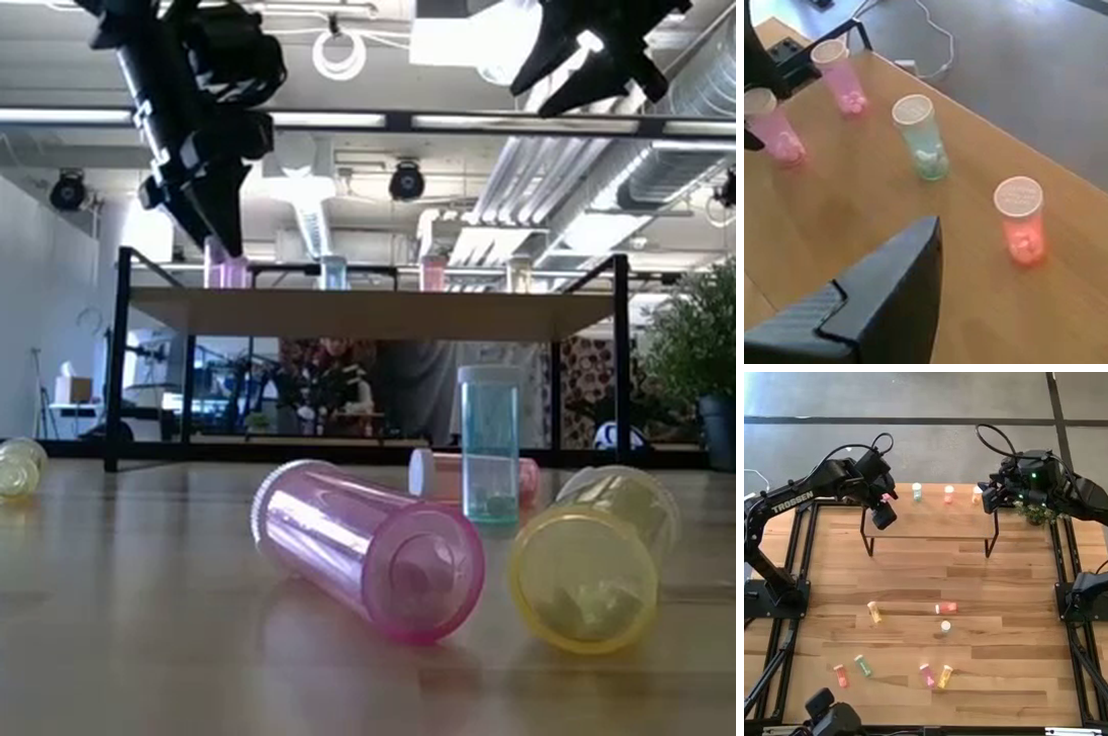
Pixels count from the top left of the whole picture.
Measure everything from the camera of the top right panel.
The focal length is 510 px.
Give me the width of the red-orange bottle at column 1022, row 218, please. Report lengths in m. 0.022m or so.
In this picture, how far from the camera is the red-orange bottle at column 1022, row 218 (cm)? 27.2cm from the camera.
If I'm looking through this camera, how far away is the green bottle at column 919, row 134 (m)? 0.334m from the camera.
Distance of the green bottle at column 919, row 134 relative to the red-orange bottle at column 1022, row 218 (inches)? Somewhere around 4.0in.
